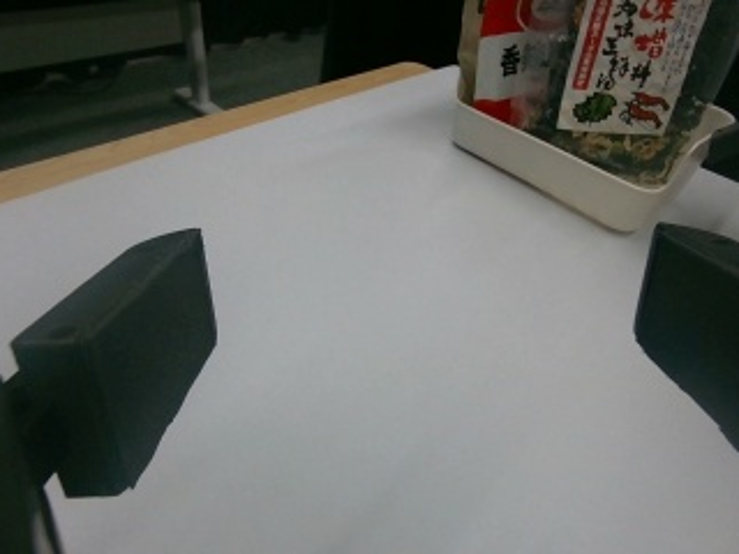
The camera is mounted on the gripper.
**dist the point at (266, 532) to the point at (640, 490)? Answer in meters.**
Best guess: 0.19 m.

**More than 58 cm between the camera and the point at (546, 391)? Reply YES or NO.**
NO

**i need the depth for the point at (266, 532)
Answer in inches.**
It's roughly 9 in from the lens.

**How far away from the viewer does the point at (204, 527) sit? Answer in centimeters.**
23 cm or so.

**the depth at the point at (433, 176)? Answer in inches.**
19 in or so.

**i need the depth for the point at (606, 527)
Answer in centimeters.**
Around 24 cm.

